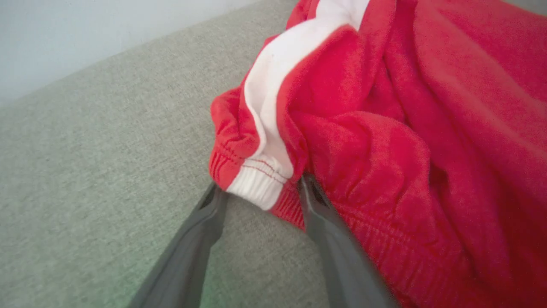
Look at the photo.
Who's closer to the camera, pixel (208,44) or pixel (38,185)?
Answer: Pixel (38,185)
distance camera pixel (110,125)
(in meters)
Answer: ~0.118 meters
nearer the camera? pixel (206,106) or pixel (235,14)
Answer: Pixel (206,106)
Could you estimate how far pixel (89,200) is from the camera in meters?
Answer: ~0.097 meters
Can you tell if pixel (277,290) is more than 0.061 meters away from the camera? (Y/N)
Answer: Y
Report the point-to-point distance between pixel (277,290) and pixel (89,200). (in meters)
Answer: ~0.096 meters
